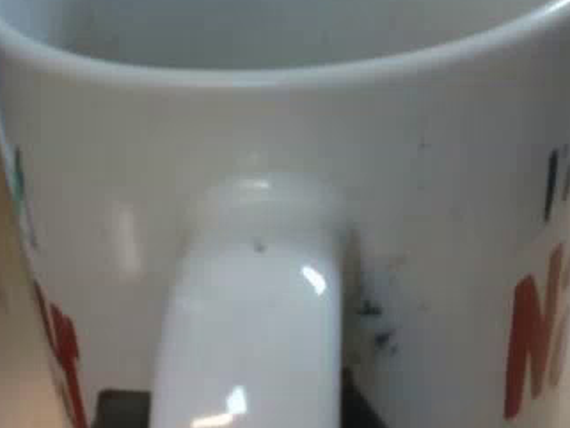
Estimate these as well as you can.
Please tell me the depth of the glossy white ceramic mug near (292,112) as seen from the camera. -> Roughly 11.5 cm.
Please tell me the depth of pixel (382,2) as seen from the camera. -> Roughly 17.9 cm.
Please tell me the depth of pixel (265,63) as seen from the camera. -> Roughly 18.6 cm.
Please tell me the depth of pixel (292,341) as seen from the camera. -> Roughly 9.8 cm.
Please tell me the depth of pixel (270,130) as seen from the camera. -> Roughly 11.6 cm.
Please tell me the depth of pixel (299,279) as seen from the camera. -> Roughly 10.3 cm.
